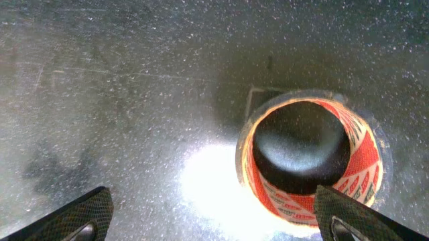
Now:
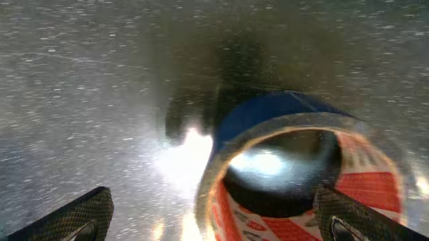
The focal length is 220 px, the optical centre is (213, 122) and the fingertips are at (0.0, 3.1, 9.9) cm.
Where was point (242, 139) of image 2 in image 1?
[263, 108]
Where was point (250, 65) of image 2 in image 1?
[273, 75]
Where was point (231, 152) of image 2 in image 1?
[257, 117]
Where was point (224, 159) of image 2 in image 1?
[253, 122]
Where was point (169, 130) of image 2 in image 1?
[217, 122]
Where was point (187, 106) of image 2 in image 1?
[230, 105]
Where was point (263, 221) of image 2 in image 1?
[291, 198]
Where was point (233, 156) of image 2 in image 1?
[259, 120]
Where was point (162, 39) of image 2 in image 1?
[215, 61]
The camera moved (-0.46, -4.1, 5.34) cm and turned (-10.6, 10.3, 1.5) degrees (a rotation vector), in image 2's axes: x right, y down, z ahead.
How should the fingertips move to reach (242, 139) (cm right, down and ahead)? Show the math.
Same point in image 1: (263, 108)
Lens distortion: small
Without the rotation = (263, 108) rotated by (10.6, -10.3, -1.5) degrees = (222, 66)
Shift in y = 66 − 139 = -73 px
Pixels from centre = 66 − 122 = -56 px
Depth = (focal length × move down − pixels from centre × move ahead) ÷ shift = (220 × (-4.1) − (-56) × 5.34) ÷ (-73) = (-902 − (-299.04)) ÷ (-73) = -602.96 ÷ (-73) = 8.3 cm
Right of the camera = (x − centre x) × depth ÷ focal length = (242 − 213) × 8.3 ÷ 220 = 1.1 cm
Down from the camera = (y − centre y) × depth ÷ focal length = (139 − 122) × 8.3 ÷ 220 = 0.6 cm
From the fingertips = (right, down, depth) − fingertips = (1.1, 0.6, 8.3) − (0.0, 3.1, 9.9) = (1.1, -2.5, -1.6) cm
If I closed now, would that point be between the fingertips? no
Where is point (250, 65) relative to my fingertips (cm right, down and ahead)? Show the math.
Same point in image 1: (273, 75)
Lens distortion: small
Without the rotation = (273, 75) rotated by (10.6, -10.3, -1.5) degrees = (232, 31)
Shift in y = 31 − 65 = -34 px
Pixels from centre = 31 − 122 = -91 px
Depth = (focal length × move down − pixels from centre × move ahead) ÷ shift = (220 × (-4.1) − (-91) × 5.34) ÷ (-34) = (-902 − (-485.94)) ÷ (-34) = -416.06 ÷ (-34) = 12.2 cm
Right of the camera = (x − centre x) × depth ÷ focal length = (250 − 213) × 12.2 ÷ 220 = 2.1 cm
Down from the camera = (y − centre y) × depth ÷ focal length = (65 − 122) × 12.2 ÷ 220 = -3.2 cm
From the fingertips = (right, down, depth) − fingertips = (2.1, -3.2, 12.2) − (0.0, 3.1, 9.9) = (2.1, -6.3, 2.3) cm
If I closed now, would that point be between the fingertips? no
